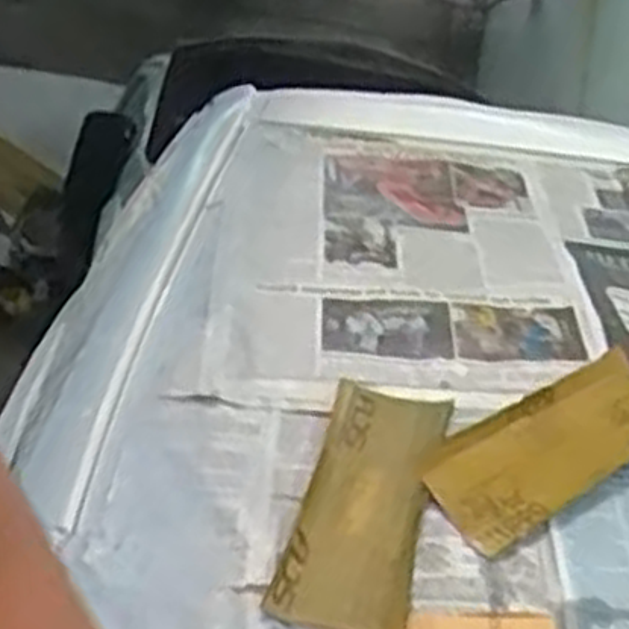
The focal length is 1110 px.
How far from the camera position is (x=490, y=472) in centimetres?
78.7

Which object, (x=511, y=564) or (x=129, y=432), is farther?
(x=129, y=432)

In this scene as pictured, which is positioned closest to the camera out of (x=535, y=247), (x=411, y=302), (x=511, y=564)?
(x=511, y=564)

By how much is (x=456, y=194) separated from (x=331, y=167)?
5.43 inches

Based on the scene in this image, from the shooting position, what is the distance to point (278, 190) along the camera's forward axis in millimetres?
1144

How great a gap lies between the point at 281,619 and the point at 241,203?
52.9cm

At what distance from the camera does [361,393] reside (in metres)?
0.856

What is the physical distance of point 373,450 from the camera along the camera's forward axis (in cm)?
80.9

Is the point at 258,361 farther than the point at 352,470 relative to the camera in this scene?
Yes

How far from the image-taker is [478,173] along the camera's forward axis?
1.208 metres

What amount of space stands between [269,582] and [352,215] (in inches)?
18.33

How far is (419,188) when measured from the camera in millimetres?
1171

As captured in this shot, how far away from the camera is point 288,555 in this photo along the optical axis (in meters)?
0.729

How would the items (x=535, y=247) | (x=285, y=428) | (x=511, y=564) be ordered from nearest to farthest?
1. (x=511, y=564)
2. (x=285, y=428)
3. (x=535, y=247)

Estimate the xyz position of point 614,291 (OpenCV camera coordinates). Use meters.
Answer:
(0.275, -0.021, 1.007)

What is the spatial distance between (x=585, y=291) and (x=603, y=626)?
38.2 cm

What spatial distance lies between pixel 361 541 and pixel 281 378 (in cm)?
17.4

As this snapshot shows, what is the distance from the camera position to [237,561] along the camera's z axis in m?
0.724

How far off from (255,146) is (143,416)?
49.3 centimetres

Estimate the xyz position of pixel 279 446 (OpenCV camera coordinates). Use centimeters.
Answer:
(-2.5, 9.5, 80.5)

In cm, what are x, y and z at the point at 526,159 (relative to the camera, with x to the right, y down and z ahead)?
(24.0, -17.5, 125.0)

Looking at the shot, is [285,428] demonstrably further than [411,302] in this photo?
No

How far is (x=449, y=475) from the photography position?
0.774 meters
